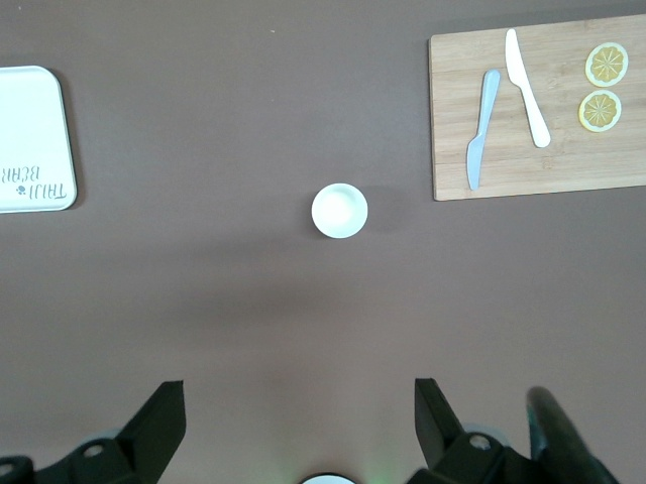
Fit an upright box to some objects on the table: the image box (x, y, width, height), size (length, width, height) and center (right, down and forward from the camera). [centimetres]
- small white bowl: [312, 184, 55, 55], [7.7, 7.6, 5.8], [2.6, -4.8, 59.2] cm

